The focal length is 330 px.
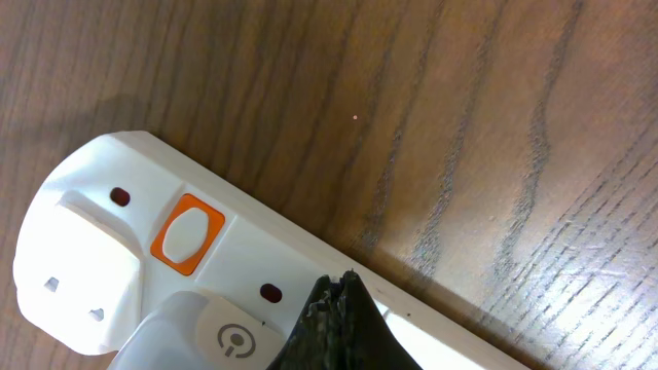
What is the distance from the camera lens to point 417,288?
115 mm

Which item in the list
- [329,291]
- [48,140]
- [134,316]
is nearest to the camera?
[329,291]

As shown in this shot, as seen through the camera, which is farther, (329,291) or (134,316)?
(134,316)

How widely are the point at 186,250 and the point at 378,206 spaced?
0.062 meters

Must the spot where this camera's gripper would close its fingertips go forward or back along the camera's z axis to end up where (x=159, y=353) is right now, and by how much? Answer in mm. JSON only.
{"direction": "back", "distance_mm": 22}

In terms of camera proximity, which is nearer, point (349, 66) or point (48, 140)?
point (349, 66)

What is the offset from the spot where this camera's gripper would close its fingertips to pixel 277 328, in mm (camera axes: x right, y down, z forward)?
(-14, 8, 4)

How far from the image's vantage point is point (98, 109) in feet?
0.404

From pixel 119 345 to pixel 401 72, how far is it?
0.126 m

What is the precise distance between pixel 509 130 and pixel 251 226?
0.083 metres

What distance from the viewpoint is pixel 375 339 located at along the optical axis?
0.208 feet

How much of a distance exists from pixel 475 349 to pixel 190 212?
0.099 metres

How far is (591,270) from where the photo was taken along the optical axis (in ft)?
0.340

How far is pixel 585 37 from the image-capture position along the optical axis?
3.57 inches

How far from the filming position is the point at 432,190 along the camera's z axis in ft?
0.351

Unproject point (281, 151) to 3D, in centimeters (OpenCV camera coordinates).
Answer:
(-1.5, -1.1, 11.4)

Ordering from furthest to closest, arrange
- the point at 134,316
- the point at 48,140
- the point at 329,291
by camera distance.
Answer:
the point at 48,140
the point at 134,316
the point at 329,291

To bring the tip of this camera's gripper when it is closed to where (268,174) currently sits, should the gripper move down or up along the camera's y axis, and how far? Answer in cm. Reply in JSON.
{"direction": "up", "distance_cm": 3.8}

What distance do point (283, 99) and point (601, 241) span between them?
0.357 ft

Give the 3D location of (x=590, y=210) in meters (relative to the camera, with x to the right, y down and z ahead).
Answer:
(0.080, 0.008, 0.100)

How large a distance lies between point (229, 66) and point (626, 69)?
0.116 meters

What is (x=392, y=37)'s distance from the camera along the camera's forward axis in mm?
100

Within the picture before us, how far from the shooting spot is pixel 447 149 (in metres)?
0.104

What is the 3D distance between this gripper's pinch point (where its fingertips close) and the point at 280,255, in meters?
0.020

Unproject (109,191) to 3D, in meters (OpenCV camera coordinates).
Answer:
(-0.066, 0.002, 0.101)

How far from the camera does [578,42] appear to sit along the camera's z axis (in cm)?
9.1
